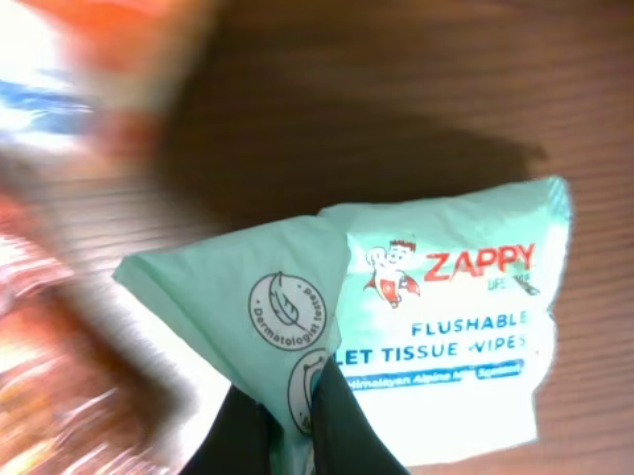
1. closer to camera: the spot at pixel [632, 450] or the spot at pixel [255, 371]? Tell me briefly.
That's the spot at pixel [255, 371].
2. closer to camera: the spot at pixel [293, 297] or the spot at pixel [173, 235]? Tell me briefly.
That's the spot at pixel [293, 297].
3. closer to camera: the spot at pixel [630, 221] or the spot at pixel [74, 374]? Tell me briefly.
That's the spot at pixel [74, 374].
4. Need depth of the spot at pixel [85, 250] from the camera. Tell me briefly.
The spot at pixel [85, 250] sits about 0.112 m away.
